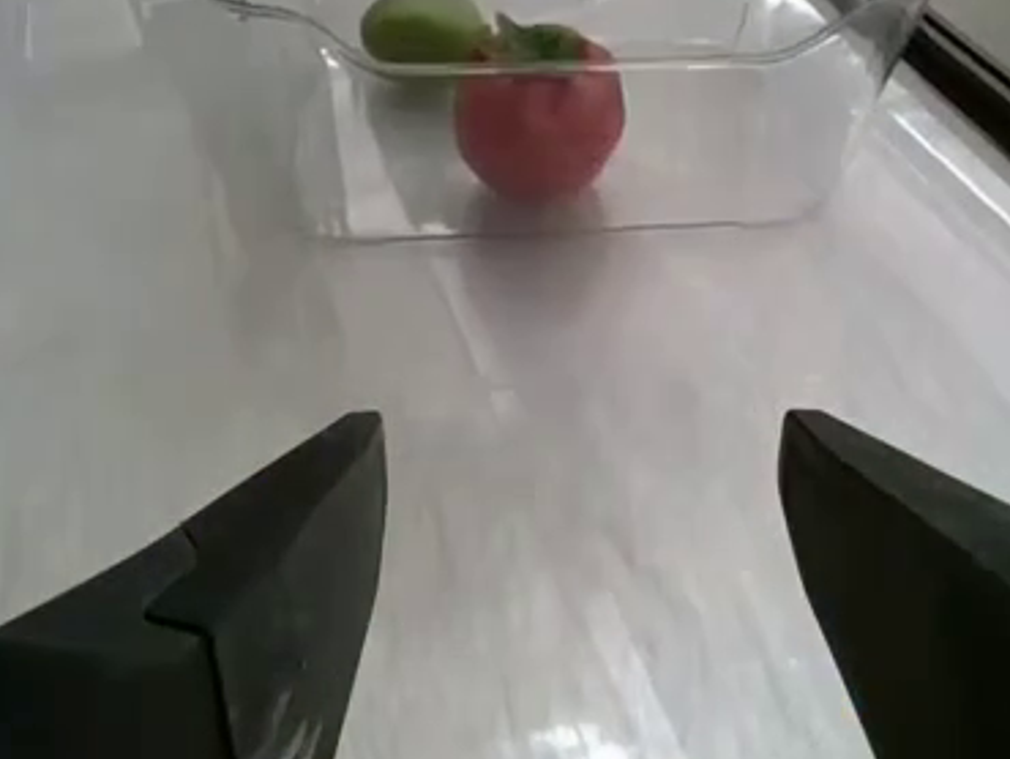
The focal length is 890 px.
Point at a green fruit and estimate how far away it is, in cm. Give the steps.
Pixel: (421, 25)
Edges: (361, 24), (484, 24)
Size in pixels = 484 - 361 = 123 px
Physical size ~ 5.6 cm
Distance = focal length * physical size / size in pixels = 890 * 5.6 / 123 = 40.5 cm
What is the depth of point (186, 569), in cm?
6.7
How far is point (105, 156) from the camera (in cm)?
38.9
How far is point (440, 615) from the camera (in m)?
0.251
